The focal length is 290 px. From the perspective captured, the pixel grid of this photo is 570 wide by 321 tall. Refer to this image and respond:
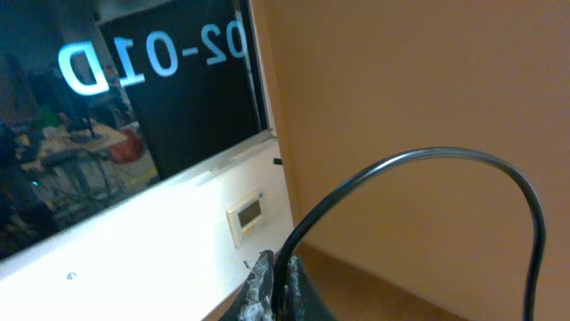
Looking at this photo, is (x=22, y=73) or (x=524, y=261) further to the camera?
(x=524, y=261)

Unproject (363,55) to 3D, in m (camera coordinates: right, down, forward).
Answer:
(0.160, -0.204, 0.565)

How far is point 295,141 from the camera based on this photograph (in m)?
0.806

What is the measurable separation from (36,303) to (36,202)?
0.168 meters

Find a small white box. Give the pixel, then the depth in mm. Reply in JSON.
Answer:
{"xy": [245, 214], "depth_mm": 795}

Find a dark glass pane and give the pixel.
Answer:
(160, 107)

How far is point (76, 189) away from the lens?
21.08 inches

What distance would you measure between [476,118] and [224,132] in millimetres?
555

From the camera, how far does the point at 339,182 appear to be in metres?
0.758

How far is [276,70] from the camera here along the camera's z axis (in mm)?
741

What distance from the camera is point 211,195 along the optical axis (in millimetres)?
704

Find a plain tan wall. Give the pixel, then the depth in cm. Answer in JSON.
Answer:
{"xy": [427, 80], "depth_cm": 50.7}

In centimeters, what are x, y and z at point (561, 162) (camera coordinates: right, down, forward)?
(42.1, 0.5, 43.2)

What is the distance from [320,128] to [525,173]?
410 mm

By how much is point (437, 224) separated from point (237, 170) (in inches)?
19.02

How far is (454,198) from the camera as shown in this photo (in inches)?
22.43

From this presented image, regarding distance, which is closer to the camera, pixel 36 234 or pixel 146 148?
pixel 36 234

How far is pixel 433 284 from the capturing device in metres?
0.702

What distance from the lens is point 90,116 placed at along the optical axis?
0.527 m
